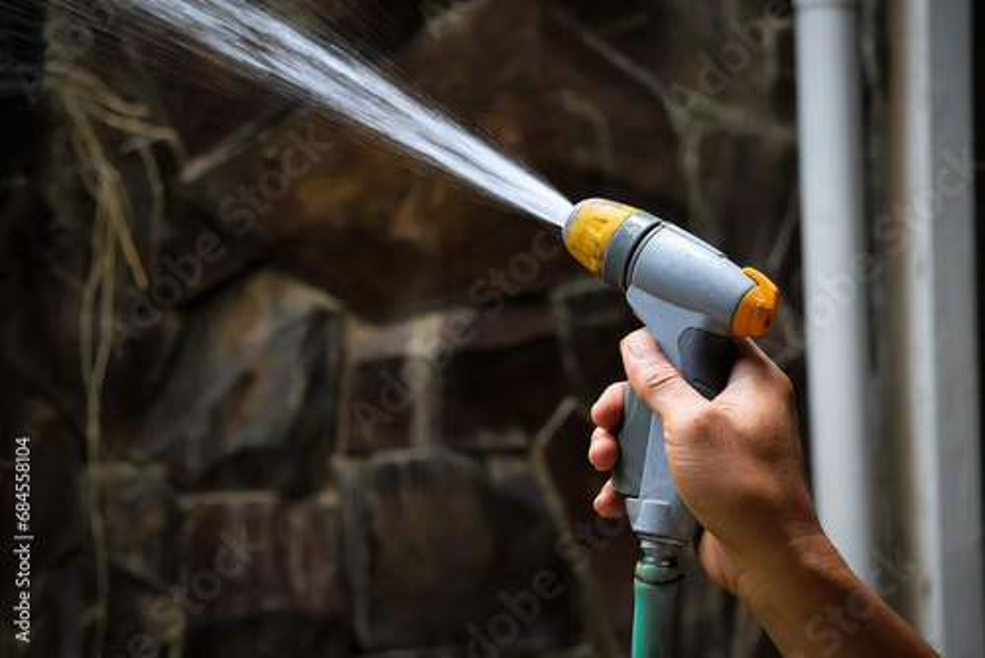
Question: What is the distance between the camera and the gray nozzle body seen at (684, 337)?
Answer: Its depth is about 59.1 cm.

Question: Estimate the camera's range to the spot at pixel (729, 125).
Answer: Depth: 101.4 cm.

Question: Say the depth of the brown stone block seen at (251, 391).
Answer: Maybe 102.3 cm.

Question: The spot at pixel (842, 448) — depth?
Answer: About 96.1 cm.

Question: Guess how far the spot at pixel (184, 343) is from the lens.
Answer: It's about 102.8 cm away.

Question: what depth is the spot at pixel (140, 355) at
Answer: The spot at pixel (140, 355) sits about 102.3 cm away.

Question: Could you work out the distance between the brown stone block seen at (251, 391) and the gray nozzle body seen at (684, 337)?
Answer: Roughly 53.4 cm.

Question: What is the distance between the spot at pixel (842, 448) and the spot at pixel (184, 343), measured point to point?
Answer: It's about 57.0 cm.

